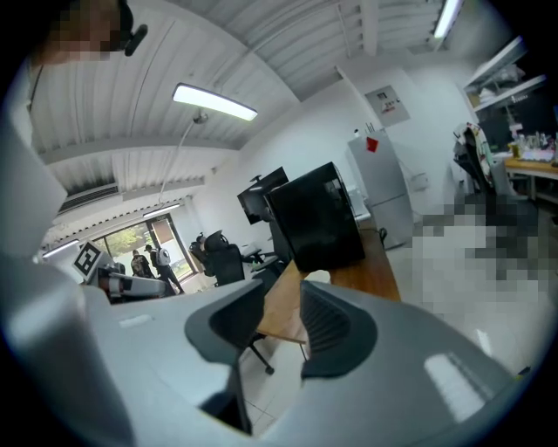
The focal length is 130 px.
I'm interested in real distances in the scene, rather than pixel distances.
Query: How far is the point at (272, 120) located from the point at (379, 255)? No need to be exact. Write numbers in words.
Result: Two hundred eighty-eight centimetres
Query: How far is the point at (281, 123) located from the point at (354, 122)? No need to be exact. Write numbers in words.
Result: One hundred thirty-two centimetres
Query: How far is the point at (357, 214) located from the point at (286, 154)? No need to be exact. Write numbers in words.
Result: One hundred seventy-seven centimetres
